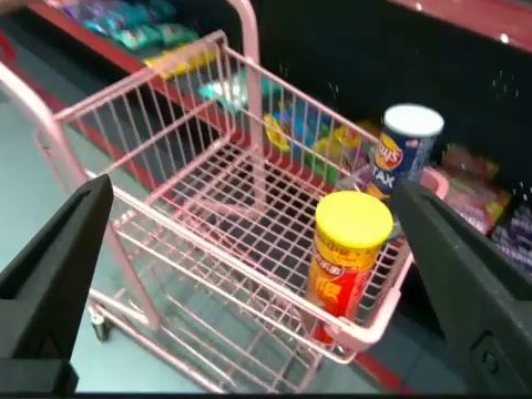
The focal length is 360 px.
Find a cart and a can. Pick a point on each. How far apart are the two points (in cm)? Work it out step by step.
Cart: pixel (190, 306), depth ≈ 109.0 cm
Can: pixel (413, 123), depth ≈ 45.3 cm
Gap across the image ≈ 53.4 cm
Depth gap = 109.0 − 45.3 = 63.7 cm
Distance = √(gap across the image² + depth gap²) = √(53.4² + 63.7²) = 83.1 cm
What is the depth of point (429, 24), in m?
0.758
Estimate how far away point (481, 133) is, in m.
0.808
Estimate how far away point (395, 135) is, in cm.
46.2
